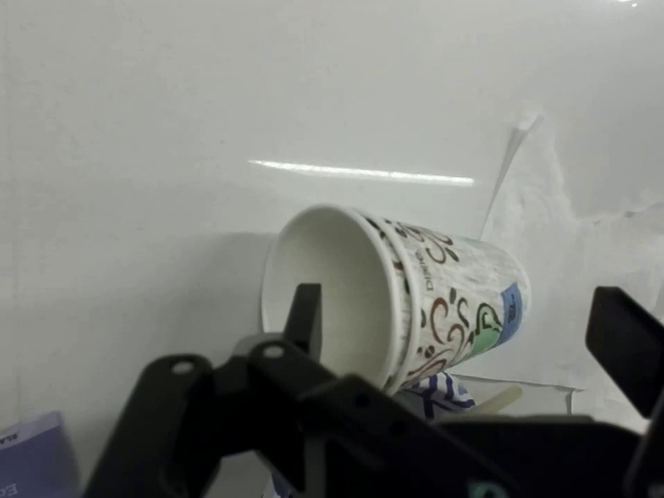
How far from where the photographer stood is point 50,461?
8.34 inches

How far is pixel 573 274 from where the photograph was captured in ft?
1.269

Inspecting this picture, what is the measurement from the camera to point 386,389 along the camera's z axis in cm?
19.6

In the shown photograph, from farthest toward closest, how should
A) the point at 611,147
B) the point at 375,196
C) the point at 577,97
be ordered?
the point at 611,147, the point at 577,97, the point at 375,196

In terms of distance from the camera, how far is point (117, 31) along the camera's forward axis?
0.630 ft

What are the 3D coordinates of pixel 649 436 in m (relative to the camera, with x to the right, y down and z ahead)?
(0.049, 0.029, 0.076)

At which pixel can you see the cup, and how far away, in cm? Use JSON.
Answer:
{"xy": [442, 297], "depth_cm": 20.5}

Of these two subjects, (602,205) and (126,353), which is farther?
(602,205)

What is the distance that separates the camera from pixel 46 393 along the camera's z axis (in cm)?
20.8

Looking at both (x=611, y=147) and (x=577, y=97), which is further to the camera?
(x=611, y=147)

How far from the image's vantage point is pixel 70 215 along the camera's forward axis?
0.650ft

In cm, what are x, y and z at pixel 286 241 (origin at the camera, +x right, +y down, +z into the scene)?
(-2.1, -0.4, 24.0)

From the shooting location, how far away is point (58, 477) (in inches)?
8.44

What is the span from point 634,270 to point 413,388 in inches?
11.06

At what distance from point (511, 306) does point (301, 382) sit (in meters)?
0.176

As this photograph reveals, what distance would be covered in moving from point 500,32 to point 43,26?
0.232m

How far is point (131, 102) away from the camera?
0.657ft

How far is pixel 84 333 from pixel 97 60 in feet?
0.348
